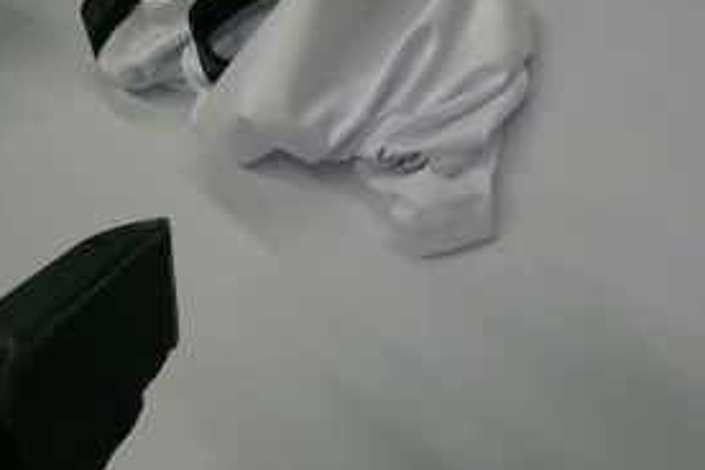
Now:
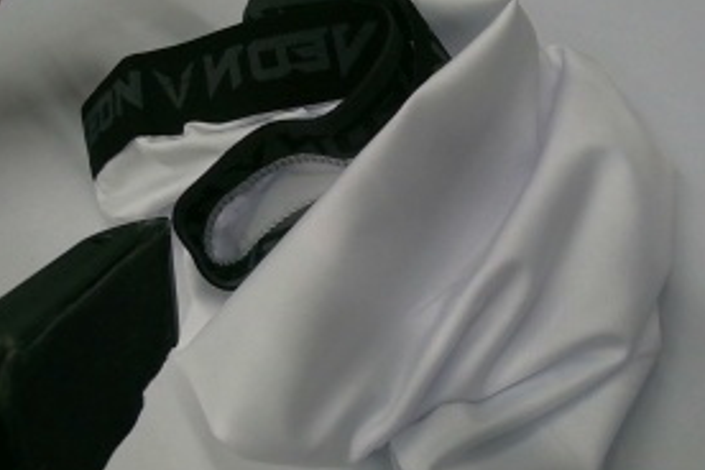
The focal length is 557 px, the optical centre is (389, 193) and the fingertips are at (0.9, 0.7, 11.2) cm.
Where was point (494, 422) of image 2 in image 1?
[423, 116]
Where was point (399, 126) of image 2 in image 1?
out of view
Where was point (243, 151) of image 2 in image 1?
out of view
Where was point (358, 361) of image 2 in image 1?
[329, 85]
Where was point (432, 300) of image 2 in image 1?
[375, 60]
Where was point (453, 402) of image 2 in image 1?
[395, 112]
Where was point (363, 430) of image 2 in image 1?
[336, 127]
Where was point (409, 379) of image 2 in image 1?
[364, 98]
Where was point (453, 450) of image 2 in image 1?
[397, 133]
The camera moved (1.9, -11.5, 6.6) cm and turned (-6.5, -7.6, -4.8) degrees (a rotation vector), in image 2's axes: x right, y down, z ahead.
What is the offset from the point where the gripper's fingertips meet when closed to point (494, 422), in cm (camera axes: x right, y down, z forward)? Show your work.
Match in image 1: (423, 116)
Lens distortion: small
Corrected for the turn = (423, 116) rotated by (6.5, 7.6, 4.8) degrees = (509, 55)
Shift in y = 55 - 422 = -367 px
Pixels from centre = 55 - 193 = -138 px
Depth = (focal length · move down - pixels from centre · move ahead) / shift = (557 · (-11.5) - (-138) · 6.6) / (-367) = (-6405.5 - (-910.8)) / (-367) = -5494.7 / (-367) = 15.0 cm
Right of the camera = (x - centre x) · depth / focal length = (494 - 389) · 15.0 / 557 = 2.8 cm
Down from the camera = (y - centre y) · depth / focal length = (422 - 193) · 15.0 / 557 = 6.2 cm
From the fingertips = (right, down, depth) - fingertips = (2.8, 6.2, 15.0) - (0.9, 0.7, 11.2) = (1.9, 5.5, 3.8) cm
Between the fingers? no
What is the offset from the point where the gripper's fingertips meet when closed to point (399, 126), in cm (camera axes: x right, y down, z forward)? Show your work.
Match in image 1: out of view, so can't triangulate
Depth by eye ≈ 15.3 cm
Right of the camera = (x - centre x) · depth / focal length = (399 - 389) · 15.3 / 557 = 0.3 cm
Down from the camera = (y - centre y) · depth / focal length = (126 - 193) · 15.3 / 557 = -1.8 cm
From the fingertips = (right, down, depth) - fingertips = (0.3, -1.8, 15.3) - (0.9, 0.7, 11.2) = (-0.6, -2.5, 4.1) cm
Between the fingers? no
